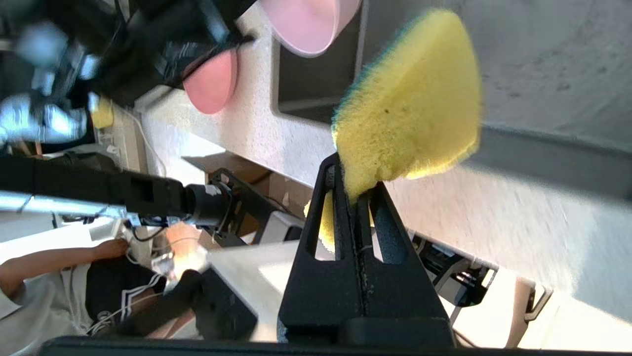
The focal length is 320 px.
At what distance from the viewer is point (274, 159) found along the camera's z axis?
577 millimetres

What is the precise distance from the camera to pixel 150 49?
0.933ft

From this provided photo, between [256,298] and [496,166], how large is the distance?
0.965ft

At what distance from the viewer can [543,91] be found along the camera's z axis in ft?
1.501

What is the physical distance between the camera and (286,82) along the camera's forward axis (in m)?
0.568

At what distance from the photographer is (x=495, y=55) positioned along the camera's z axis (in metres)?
0.489

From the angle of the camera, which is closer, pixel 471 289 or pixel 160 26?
pixel 160 26

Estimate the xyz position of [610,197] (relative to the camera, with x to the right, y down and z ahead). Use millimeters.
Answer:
(266, 17, 287)

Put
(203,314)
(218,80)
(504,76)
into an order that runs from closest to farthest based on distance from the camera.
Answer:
(203,314), (504,76), (218,80)

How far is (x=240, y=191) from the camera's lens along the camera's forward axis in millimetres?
708

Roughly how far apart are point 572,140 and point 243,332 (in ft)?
1.620

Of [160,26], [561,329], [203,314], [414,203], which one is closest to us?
[160,26]

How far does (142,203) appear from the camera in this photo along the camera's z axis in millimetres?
534

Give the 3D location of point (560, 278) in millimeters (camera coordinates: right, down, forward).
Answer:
(238, 99, 310)

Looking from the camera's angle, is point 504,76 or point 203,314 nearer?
point 203,314

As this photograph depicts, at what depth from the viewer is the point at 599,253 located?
0.286m

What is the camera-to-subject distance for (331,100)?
65.2 centimetres

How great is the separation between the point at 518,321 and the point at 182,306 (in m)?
1.059

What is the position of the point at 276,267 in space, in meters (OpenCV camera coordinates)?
(-0.055, 0.118, 0.425)

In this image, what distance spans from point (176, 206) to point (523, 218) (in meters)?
0.552

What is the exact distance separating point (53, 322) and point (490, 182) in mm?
1461

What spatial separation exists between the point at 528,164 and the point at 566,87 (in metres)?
0.175

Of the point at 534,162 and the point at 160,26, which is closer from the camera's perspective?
the point at 160,26
